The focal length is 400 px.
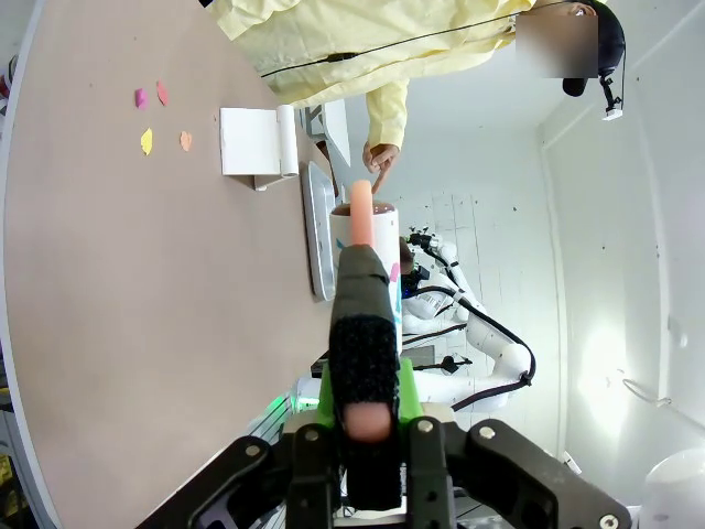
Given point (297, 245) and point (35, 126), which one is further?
point (297, 245)

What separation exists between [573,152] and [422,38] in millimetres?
2772

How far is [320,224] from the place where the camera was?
1.075 m

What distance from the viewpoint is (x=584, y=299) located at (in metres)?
3.073

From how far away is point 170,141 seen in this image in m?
0.385

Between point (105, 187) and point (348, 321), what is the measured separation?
0.293 metres

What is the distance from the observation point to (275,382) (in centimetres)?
65.6

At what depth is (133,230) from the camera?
322mm

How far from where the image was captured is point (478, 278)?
3.721 m

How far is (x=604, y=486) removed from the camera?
2582mm

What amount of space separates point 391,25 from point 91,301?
32.05 inches

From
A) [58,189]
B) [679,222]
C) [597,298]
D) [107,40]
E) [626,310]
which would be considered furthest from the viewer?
[597,298]

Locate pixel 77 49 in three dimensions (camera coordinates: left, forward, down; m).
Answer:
(0.234, 0.226, -0.195)

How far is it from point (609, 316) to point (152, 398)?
123.29 inches

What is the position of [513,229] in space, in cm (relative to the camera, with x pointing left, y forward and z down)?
(-149.9, 366.3, -54.2)

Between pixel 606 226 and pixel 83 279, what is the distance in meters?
3.122

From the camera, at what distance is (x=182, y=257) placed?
40.4cm

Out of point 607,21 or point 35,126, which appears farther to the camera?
point 607,21

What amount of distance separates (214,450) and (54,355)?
0.253 m

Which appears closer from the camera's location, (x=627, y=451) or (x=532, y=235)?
(x=627, y=451)

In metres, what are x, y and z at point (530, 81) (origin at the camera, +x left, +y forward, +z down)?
(-1.401, 2.776, -1.682)

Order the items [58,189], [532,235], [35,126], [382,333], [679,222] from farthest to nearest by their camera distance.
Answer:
[532,235] > [679,222] > [58,189] > [35,126] > [382,333]

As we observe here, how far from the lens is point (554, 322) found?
3.611 m
